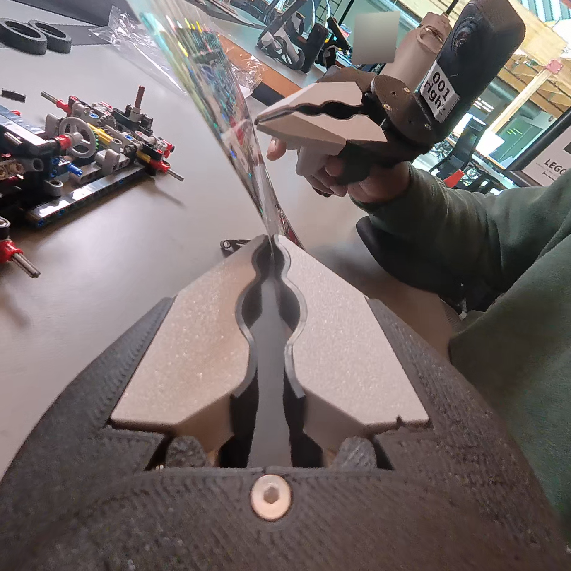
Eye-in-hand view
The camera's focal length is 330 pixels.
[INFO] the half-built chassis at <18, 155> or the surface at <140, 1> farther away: The half-built chassis at <18, 155>.
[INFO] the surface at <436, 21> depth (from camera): 67.3 centimetres.
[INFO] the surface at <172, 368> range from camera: 7.5 centimetres.
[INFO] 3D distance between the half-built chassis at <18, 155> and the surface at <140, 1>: 14.9 centimetres.
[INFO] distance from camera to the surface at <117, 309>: 18.8 centimetres.
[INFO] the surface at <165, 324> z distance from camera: 8.6 centimetres.
